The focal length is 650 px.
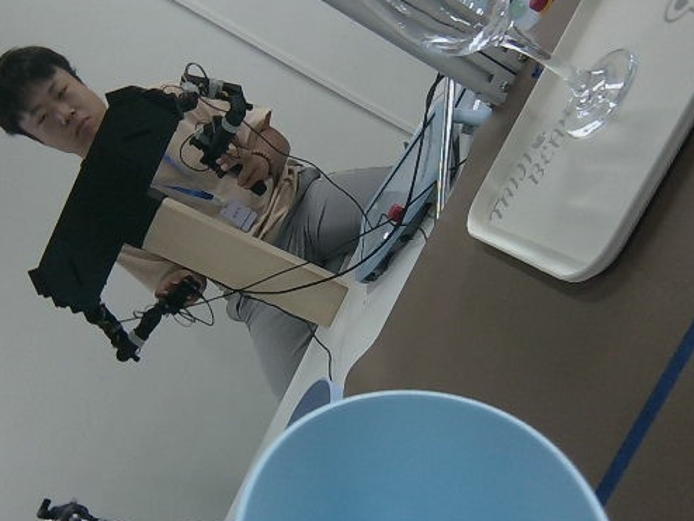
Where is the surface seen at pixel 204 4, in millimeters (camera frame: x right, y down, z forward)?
(-517, -928, 2400)

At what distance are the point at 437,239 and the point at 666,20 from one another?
28.9cm

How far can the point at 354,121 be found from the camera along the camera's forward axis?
2573mm

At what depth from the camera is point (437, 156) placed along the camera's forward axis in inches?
41.29

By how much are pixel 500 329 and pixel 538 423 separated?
98 millimetres

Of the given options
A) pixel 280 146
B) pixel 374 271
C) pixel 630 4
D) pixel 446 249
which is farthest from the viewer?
pixel 280 146

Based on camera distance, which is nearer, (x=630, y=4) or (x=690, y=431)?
(x=690, y=431)

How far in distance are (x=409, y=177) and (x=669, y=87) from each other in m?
0.749

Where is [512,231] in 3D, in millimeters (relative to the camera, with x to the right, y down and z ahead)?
(129, -23, 510)

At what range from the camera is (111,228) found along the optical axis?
1210 millimetres

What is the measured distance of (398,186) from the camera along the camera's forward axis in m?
1.186

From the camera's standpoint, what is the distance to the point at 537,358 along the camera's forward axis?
0.409 m

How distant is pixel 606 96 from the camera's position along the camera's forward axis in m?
0.461

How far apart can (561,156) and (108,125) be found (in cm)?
91.2

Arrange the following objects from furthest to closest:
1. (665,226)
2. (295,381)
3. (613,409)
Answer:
1. (295,381)
2. (665,226)
3. (613,409)

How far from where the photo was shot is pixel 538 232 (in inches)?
18.57

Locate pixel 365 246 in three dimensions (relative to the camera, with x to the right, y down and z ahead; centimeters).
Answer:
(3.5, -2.6, 120.0)

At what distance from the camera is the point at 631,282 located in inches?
14.04

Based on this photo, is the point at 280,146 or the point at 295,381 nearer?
the point at 295,381

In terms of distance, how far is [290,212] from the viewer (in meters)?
1.686

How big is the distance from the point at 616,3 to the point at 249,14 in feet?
6.967

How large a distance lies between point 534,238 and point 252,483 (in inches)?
13.76

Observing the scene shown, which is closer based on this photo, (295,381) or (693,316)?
(693,316)
